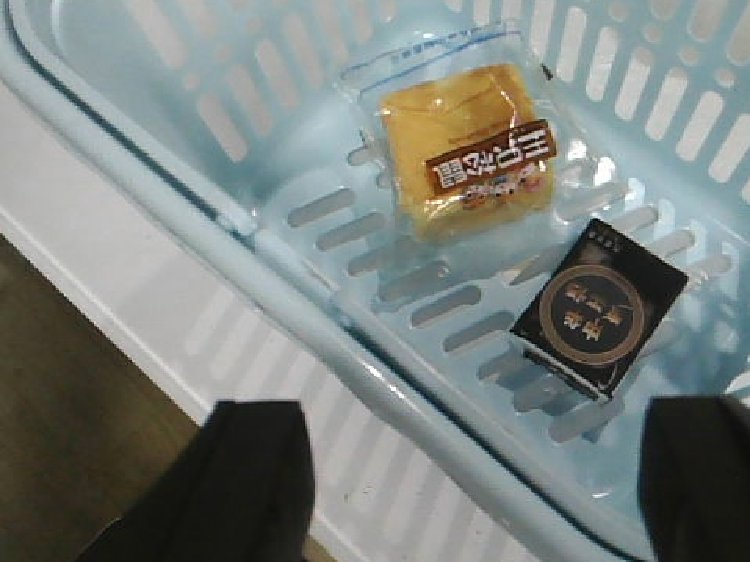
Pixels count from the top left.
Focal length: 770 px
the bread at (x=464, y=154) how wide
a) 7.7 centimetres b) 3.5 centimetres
a

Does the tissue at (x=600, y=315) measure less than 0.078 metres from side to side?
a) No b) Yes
b

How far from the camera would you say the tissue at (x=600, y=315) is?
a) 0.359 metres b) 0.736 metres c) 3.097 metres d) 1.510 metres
a

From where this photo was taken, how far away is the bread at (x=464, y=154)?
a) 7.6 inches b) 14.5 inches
b

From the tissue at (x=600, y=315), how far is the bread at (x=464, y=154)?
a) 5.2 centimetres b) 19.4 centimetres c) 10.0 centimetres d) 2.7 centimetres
c

